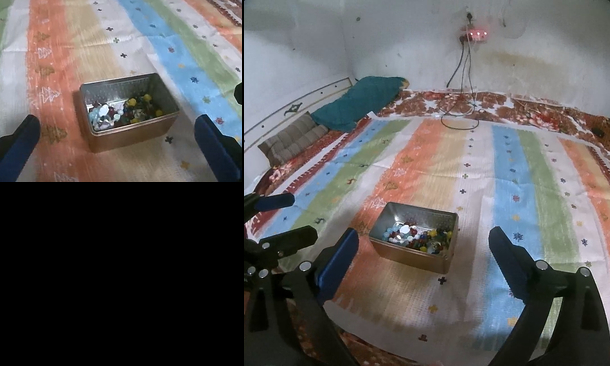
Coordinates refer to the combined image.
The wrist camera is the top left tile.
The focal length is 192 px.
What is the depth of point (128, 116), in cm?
33.0
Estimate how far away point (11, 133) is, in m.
0.27
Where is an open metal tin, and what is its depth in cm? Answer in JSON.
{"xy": [163, 123], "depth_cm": 27.8}
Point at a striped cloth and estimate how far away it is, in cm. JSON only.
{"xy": [63, 51], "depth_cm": 44.0}
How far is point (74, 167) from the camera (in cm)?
24.9
